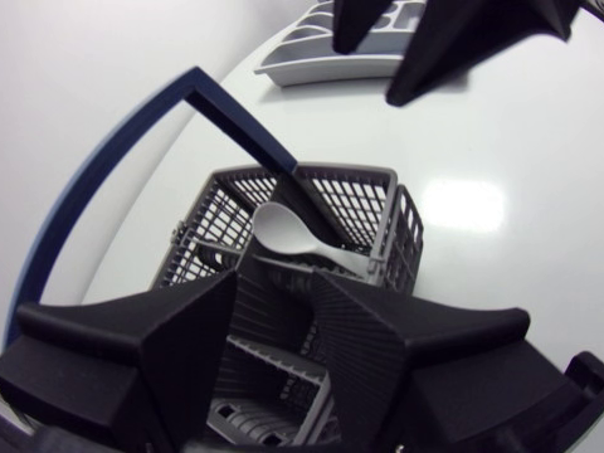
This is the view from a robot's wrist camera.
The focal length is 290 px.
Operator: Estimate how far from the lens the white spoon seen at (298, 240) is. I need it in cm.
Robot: Estimated at 17.5 cm.
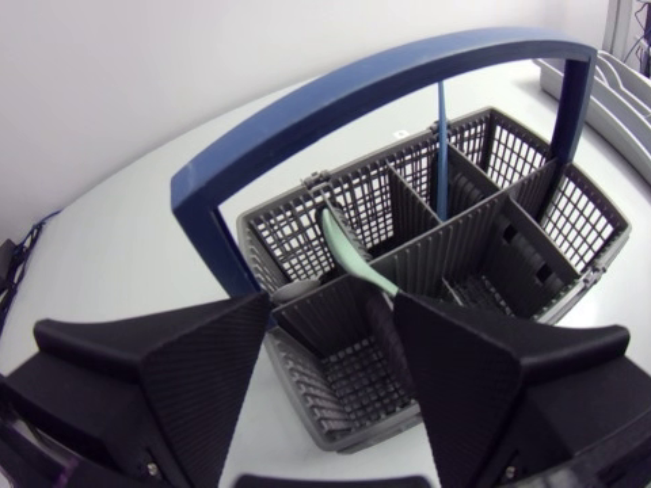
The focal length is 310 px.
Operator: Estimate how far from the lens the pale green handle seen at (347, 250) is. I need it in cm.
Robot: Estimated at 13.8 cm.
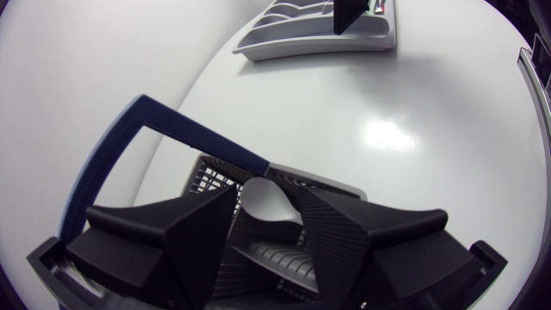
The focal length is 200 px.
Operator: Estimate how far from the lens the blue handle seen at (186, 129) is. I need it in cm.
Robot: Estimated at 7.9 cm.
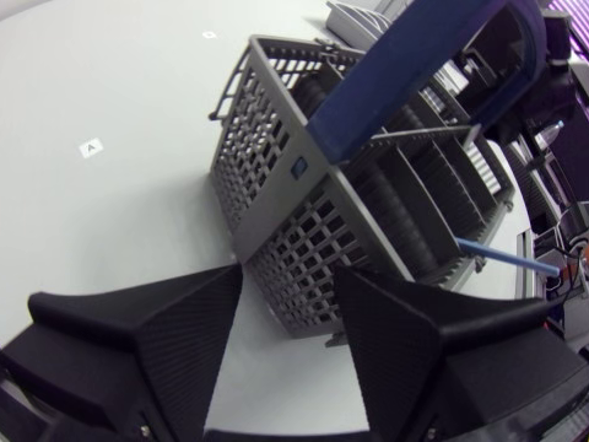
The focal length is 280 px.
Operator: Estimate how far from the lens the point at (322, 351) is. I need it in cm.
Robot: Estimated at 18.5 cm.
